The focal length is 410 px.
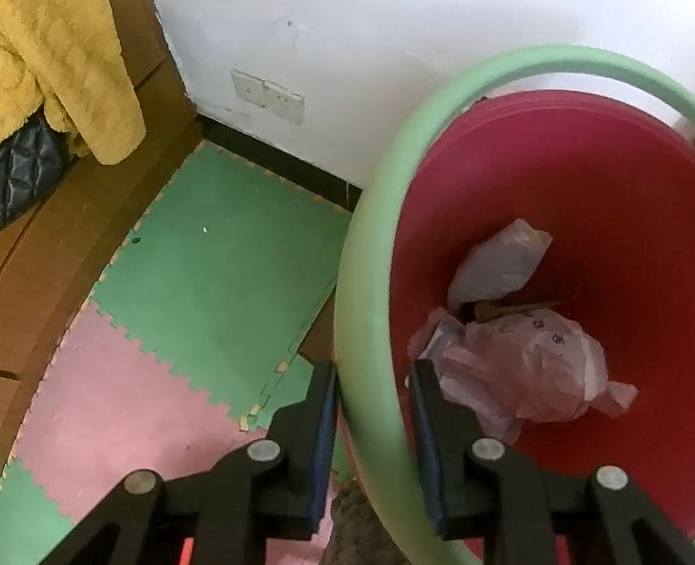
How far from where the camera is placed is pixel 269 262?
96.9 cm

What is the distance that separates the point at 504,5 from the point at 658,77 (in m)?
0.291

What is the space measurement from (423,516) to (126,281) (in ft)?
3.447

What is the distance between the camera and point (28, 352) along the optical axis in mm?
761

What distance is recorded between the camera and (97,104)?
1.662 feet

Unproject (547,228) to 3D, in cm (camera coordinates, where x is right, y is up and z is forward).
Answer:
(14.6, 3.9, 27.1)

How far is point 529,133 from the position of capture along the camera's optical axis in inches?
7.57

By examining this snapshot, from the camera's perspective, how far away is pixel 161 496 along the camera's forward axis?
6.8 cm

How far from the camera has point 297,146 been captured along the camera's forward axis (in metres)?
0.868

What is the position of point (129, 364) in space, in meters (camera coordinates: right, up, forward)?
(-0.539, -0.205, 0.891)

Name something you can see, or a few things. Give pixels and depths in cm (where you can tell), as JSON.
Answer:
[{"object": "white wrapper", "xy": [496, 259], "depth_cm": 29.7}, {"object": "black quilted bag", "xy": [10, 186]}, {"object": "crumpled pink plastic bag", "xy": [526, 365], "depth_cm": 26.0}]

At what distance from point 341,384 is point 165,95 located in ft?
3.132

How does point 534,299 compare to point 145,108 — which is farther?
point 145,108

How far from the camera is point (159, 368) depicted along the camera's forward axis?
890 millimetres

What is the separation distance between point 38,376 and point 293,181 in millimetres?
876

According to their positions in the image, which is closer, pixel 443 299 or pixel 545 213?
pixel 545 213

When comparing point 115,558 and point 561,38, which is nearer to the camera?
point 115,558

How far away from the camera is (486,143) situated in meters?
0.194
